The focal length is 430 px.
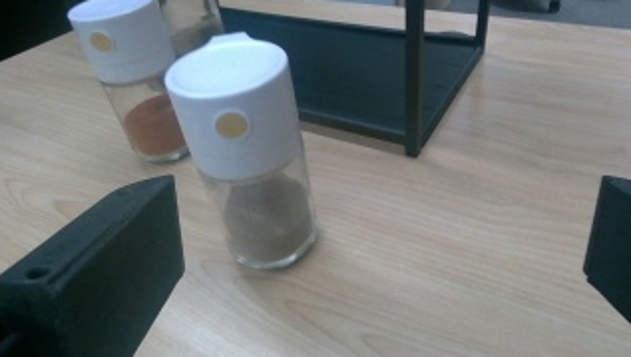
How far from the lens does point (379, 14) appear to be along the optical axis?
65.3 cm

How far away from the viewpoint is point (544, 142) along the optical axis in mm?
384

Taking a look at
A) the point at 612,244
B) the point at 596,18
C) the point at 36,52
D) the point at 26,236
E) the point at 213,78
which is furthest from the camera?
the point at 596,18

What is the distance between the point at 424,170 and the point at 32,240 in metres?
0.329

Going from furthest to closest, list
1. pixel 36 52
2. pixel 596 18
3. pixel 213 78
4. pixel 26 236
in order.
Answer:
pixel 596 18 > pixel 36 52 > pixel 26 236 > pixel 213 78

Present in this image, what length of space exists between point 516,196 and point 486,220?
0.127 feet

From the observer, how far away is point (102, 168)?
16.94 inches

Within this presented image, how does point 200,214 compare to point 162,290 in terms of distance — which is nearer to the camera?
point 162,290

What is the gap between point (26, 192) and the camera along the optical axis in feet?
1.356

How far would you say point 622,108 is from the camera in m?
0.408

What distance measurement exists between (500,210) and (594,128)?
153 mm

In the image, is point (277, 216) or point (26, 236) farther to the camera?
point (26, 236)

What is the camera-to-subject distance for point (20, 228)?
37.7 centimetres

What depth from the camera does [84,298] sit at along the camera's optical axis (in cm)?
6.5

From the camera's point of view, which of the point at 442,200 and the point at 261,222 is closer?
the point at 261,222

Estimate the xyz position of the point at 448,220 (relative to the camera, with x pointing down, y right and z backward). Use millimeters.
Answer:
(32, 103, -329)

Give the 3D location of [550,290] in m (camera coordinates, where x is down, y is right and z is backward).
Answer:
(0.072, 0.152, -0.272)

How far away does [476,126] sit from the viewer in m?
0.416

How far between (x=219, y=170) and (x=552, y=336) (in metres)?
0.217

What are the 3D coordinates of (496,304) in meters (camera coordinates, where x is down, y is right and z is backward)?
(0.080, 0.116, -0.271)

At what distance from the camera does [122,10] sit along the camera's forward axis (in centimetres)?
33.9

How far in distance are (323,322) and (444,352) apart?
0.250 feet

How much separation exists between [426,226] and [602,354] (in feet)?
0.441
